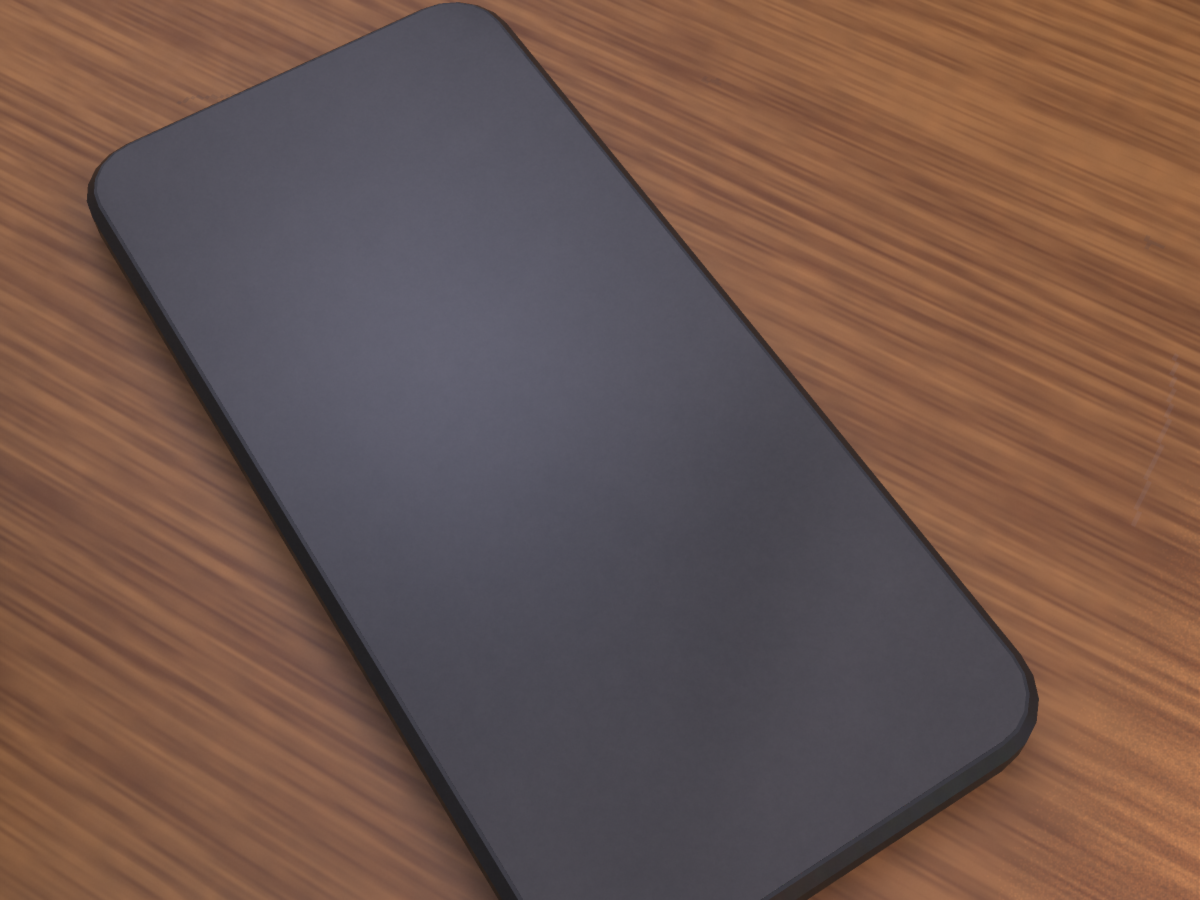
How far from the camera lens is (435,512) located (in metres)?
0.227

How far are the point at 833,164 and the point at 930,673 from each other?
0.298 ft

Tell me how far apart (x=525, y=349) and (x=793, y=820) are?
77mm

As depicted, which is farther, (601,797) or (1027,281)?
(1027,281)

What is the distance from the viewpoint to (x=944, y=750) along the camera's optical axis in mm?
210

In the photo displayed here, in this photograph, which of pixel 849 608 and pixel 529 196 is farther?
pixel 529 196

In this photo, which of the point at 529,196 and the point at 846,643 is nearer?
the point at 846,643

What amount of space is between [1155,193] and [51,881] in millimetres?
191

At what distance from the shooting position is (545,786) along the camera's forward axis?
0.682 feet

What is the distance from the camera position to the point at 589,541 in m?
0.225

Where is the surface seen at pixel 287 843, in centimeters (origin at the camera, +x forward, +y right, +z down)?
(21.3, -4.0, 5.0)

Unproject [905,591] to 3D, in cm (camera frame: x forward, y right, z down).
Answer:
(22.1, 4.0, 1.9)

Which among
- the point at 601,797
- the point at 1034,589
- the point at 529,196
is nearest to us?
the point at 601,797

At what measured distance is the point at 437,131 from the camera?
260 millimetres

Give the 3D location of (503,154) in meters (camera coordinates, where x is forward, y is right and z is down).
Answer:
(0.258, -0.015, -0.046)

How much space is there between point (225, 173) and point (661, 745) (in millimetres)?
113

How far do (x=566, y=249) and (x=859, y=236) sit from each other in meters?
0.047

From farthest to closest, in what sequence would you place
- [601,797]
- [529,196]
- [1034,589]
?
[529,196] > [1034,589] > [601,797]

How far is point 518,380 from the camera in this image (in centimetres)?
23.7

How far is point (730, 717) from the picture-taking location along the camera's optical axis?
21.2 cm

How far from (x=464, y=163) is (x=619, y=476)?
6.0 cm

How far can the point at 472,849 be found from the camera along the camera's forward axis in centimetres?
20.6

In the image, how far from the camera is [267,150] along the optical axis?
25.8 centimetres
